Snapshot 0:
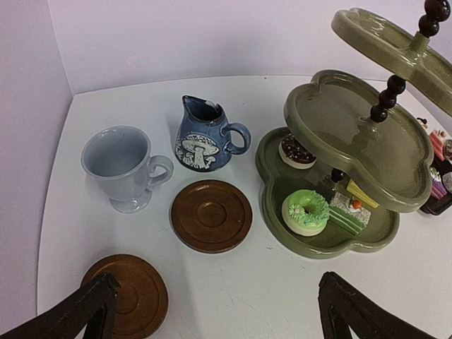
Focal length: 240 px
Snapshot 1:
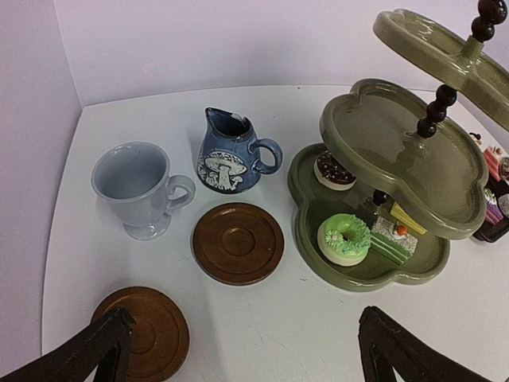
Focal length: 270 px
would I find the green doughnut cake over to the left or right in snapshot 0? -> right
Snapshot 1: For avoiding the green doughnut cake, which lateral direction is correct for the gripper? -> left
